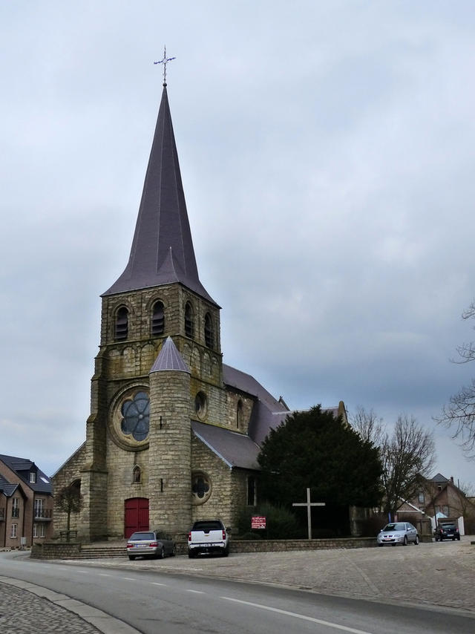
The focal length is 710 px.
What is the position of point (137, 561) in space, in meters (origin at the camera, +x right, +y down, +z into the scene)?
(-3.75, 9.18, 26.66)

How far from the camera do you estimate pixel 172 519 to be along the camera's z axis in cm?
3419

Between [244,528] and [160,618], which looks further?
[244,528]

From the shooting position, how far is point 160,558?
28.4m

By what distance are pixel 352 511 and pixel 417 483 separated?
11701mm

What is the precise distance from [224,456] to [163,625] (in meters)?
26.9

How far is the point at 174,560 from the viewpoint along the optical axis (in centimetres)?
2666

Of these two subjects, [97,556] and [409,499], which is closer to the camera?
[97,556]

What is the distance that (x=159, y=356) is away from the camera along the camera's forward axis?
122 feet

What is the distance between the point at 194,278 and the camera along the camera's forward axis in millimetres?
43875

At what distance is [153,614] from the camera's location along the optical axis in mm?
10562

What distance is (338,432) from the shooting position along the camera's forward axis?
124 ft

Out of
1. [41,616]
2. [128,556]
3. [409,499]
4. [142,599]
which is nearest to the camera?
[41,616]

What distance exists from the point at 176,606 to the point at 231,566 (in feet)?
34.0

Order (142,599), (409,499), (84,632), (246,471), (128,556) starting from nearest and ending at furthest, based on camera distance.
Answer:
1. (84,632)
2. (142,599)
3. (128,556)
4. (246,471)
5. (409,499)

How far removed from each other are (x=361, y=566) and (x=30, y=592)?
949cm

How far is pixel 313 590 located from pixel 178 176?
34.8m

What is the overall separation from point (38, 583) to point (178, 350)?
74.6 ft

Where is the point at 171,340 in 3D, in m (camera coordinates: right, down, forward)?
(-3.52, 1.25, 38.09)

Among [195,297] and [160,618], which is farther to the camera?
[195,297]

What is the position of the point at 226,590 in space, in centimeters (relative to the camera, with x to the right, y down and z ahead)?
(-22, 553, 1434)

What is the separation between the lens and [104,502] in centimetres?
3803

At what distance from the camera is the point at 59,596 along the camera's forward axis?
13.0 metres
